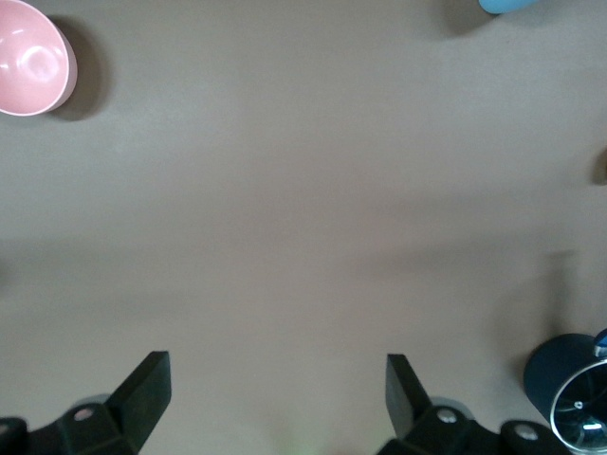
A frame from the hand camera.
How far away does the spot at pixel (126, 417) sit from the point where this was shot, in cm? Roughly is fine. Just the number.
11
Where along the depth axis is the spot at pixel (154, 310), counting from the camera, in cm? Roughly is fine. Just the number.
59
In this picture, how far from the camera is the spot at pixel (272, 63), in cm? Roughly is fine. Just the number.
50
how far away is the spot at pixel (47, 75) from the camera in this shot
In cm, please. Roughly is fine. Just the number.
49
Please estimate how far the spot at pixel (272, 63) lies from the spot at pixel (154, 310). In cm, please. Roughly is fine. Just the number.
42
Estimate the distance from the camera to the spot at pixel (193, 236). In cm, please. Roughly is fine. Just the number.
56
Is the spot at pixel (91, 440) in front of the spot at pixel (411, 136), as seen from the camera?
yes
Between the spot at pixel (47, 75) and the spot at pixel (193, 236), how far is it, in cm? Roughly is fine. Just the number.
29
